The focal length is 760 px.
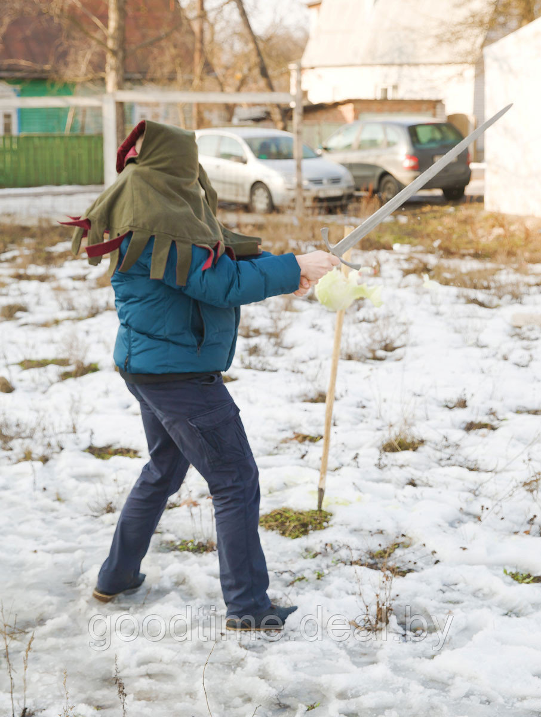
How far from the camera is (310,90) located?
39.0 meters

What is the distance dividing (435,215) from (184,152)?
36.0 ft

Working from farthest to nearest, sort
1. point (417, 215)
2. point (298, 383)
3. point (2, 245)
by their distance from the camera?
point (417, 215)
point (2, 245)
point (298, 383)

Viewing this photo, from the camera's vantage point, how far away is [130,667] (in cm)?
259

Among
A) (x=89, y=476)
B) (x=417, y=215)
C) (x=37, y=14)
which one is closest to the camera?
(x=89, y=476)

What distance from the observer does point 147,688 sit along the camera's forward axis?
2477 mm

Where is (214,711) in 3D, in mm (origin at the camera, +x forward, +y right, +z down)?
(2369, -175, 1105)

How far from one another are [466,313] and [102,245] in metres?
5.46

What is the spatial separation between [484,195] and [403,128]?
2.05m

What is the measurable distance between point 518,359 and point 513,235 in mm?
5413

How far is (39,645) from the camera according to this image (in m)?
2.72

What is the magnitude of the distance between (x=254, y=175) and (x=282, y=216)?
5.28 feet

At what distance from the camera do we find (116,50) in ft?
47.2

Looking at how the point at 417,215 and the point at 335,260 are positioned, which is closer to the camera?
the point at 335,260

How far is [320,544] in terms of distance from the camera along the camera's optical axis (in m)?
3.41

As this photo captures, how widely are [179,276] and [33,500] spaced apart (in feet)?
6.63

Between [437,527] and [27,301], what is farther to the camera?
[27,301]

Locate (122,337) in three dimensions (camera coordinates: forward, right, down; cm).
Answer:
(265, -52, -7)

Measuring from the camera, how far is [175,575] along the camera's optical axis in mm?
3199

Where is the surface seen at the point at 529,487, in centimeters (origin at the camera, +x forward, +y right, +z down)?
(382, 131, 65)

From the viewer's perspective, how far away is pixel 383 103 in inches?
1097

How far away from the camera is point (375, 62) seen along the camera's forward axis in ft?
109

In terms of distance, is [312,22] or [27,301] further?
[312,22]
